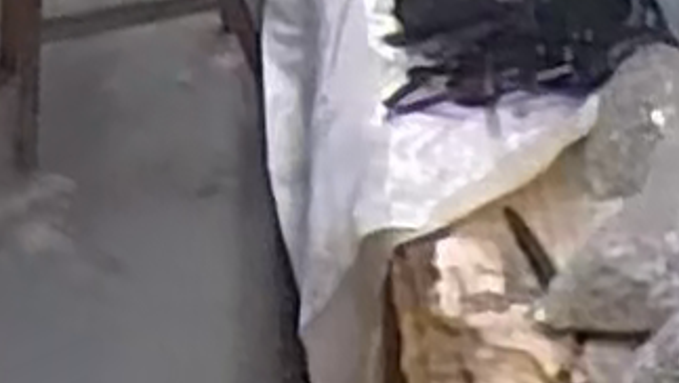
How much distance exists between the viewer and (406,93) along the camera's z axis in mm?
882

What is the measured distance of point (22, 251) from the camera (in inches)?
85.71

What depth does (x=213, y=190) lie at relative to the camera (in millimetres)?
2228

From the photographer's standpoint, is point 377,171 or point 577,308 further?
point 377,171

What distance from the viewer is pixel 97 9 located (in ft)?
8.057

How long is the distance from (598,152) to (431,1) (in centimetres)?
22.3

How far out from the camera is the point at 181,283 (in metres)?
2.036

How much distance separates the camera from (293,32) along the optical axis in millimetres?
1421

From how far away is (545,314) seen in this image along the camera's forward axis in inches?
27.66

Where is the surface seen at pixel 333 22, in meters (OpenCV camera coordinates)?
(-0.004, -0.105, 1.022)

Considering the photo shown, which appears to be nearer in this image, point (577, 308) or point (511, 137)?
point (577, 308)

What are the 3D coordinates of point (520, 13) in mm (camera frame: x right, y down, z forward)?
(99, -97, 898)

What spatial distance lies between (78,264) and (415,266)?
147.8cm

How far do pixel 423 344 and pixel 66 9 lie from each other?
1.890 meters

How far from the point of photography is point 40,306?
2086 millimetres

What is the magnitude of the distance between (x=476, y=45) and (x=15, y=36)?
5.432 ft

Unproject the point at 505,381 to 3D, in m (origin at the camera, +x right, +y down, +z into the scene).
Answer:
(0.068, 0.077, 0.672)

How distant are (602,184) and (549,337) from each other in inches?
4.74

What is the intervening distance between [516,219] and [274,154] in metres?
0.634

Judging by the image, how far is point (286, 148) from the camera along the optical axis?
1379 mm

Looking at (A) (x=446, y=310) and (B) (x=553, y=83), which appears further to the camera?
(B) (x=553, y=83)
